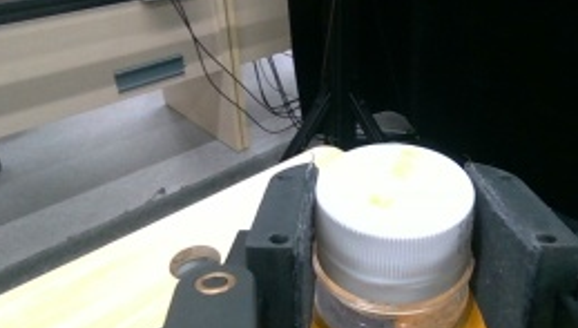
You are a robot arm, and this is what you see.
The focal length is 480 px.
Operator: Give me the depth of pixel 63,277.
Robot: 0.48 m
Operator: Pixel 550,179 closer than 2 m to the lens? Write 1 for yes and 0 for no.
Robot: 1
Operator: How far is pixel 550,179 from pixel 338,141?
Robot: 0.67 m
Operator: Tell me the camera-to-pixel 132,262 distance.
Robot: 0.49 m
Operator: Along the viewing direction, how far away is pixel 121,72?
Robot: 1.46 m
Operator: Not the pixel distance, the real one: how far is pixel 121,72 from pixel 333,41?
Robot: 0.62 m
